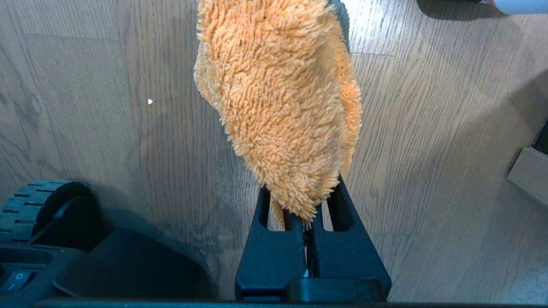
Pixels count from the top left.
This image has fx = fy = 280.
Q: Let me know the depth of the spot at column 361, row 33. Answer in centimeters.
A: About 37 centimeters from the camera.
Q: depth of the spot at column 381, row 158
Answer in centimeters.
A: Roughly 45 centimeters.
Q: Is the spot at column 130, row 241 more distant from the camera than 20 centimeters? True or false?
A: True
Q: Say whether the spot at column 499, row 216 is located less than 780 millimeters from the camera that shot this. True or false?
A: True
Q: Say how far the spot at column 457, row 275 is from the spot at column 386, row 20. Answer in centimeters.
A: Close to 54 centimeters.
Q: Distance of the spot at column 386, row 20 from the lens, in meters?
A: 0.37 meters or so.
